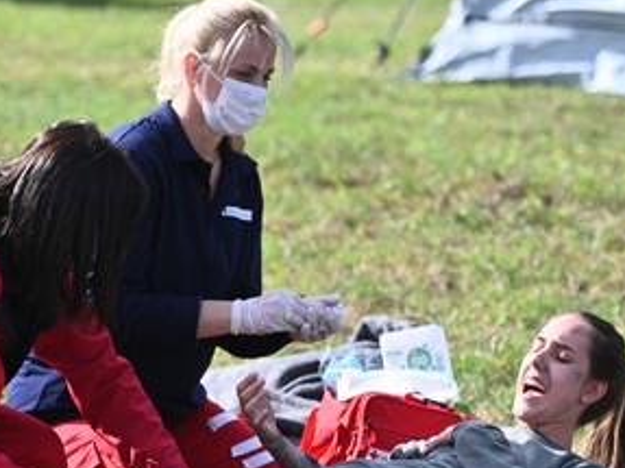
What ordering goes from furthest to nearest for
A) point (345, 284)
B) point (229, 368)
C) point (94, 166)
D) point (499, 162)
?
point (499, 162) → point (345, 284) → point (229, 368) → point (94, 166)

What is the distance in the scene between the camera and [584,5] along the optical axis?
2257cm

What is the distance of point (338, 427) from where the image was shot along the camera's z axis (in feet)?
33.3

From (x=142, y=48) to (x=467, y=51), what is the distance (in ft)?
10.2

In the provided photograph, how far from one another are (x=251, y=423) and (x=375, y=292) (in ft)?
16.1

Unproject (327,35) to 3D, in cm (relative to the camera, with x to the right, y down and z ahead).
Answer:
(11, -137, 2833)

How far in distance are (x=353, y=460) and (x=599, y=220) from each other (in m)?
7.06

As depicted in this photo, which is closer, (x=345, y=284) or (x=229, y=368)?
(x=229, y=368)

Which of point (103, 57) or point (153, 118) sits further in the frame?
point (103, 57)

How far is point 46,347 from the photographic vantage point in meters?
8.59

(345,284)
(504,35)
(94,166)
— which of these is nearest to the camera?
(94,166)

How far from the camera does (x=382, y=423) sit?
33.0 ft

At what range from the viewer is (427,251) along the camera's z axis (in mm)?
15480

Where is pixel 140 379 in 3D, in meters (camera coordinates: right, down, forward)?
(-0.39, 0.33, 9.35)

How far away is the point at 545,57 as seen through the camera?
74.9ft

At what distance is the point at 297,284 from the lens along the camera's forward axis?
1465 centimetres

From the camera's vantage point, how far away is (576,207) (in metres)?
16.7

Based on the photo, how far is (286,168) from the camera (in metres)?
17.7

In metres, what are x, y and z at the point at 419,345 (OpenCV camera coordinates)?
(0.29, 0.30, 11.09)

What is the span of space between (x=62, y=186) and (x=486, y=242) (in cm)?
810

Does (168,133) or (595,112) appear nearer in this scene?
(168,133)

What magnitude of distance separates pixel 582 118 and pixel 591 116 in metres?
0.17

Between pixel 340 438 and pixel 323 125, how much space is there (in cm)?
947
